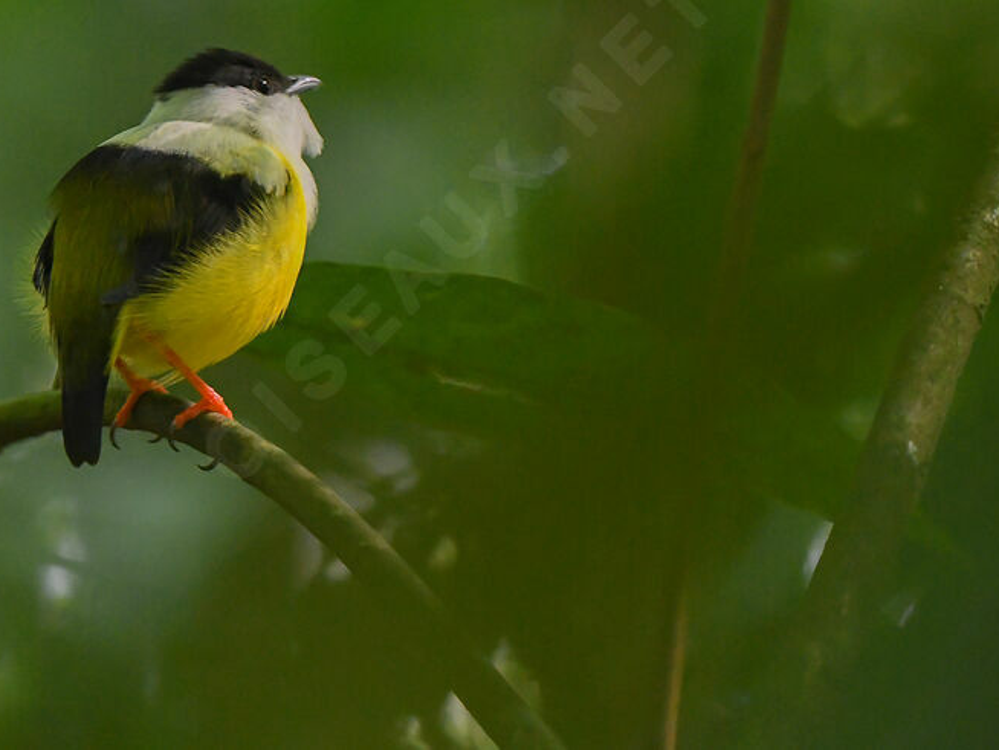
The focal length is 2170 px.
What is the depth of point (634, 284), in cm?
37.4
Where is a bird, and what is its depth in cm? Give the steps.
Location: (177, 239)
Opposite edges: (67, 454), (271, 63)
Size in pixels = sqrt((271 - 67)^2 + (454 - 63)^2) = 441 px
True size ≈ 9.8 cm
Depth = focal length * true size / size in pixels = 2170 * 9.8 / 441 = 48.2 cm
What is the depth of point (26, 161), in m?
0.557
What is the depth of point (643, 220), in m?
0.385
